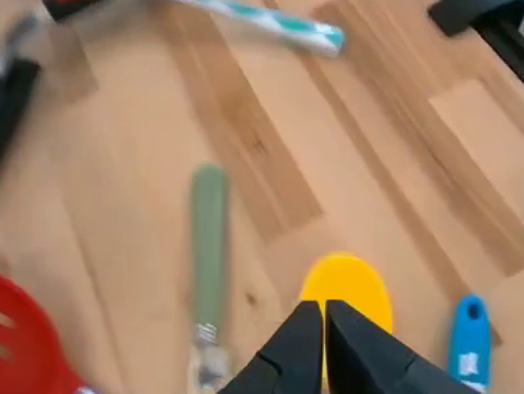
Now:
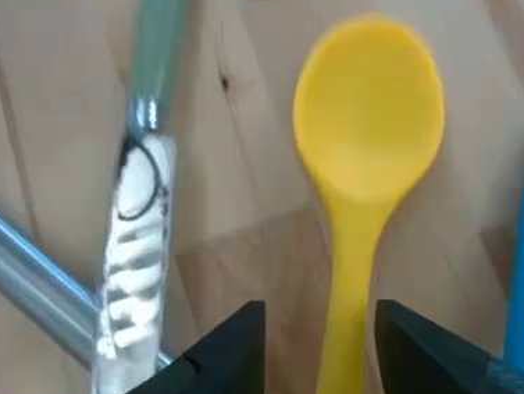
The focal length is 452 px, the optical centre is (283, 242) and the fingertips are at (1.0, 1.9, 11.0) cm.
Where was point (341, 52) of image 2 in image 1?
[325, 274]
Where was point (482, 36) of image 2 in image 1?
[411, 257]
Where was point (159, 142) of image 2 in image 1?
[217, 352]
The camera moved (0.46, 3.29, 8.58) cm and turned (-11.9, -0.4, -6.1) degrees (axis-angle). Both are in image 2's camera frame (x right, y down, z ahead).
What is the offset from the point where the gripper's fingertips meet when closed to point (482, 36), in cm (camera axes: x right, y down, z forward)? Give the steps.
In image 1: (411, 257)
Lens distortion: small
Without the rotation = (411, 257) rotated by (11.9, 0.4, 6.1) degrees = (419, 176)
Parallax in y = 176 - 36 = 140 px
Pixels from centre = 176 - 242 = -66 px
Depth = (focal length * move down - pixels from centre * move ahead) / parallax = (452 * 3.29 - (-66) * 8.58) / 140 = (1487.08 - (-566.28)) / 140 = 2053.36 / 140 = 14.7 cm
Right of the camera ~ 6.6 cm
Down from the camera ~ -6.8 cm
Offset = (right, down, depth) - fingertips = (6.6, -6.8, 14.7) - (1.0, 1.9, 11.0) = (5.6, -8.7, 3.7) cm
Between the fingers? no
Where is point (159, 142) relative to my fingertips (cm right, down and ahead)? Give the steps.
In image 1: (217, 352)
Lens distortion: small
Without the rotation = (217, 352) rotated by (11.9, 0.4, 6.1) degrees = (216, 249)
Parallax in y = 249 - 142 = 107 px
Pixels from centre = 249 - 242 = 7 px
Depth = (focal length * move down - pixels from centre * move ahead) / parallax = (452 * 3.29 - 7 * 8.58) / 107 = (1487.08 - 60.06) / 107 = 1427.02 / 107 = 13.3 cm
Right of the camera = (x - centre x) * depth / focal length = (159 - 283) * 13.3 / 452 = -3.6 cm
Down from the camera = (y - centre y) * depth / focal length = (142 - 242) * 13.3 / 452 = -2.9 cm
Offset = (right, down, depth) - fingertips = (-3.6, -2.9, 13.3) - (1.0, 1.9, 11.0) = (-4.6, -4.8, 2.3) cm
Between the fingers? no
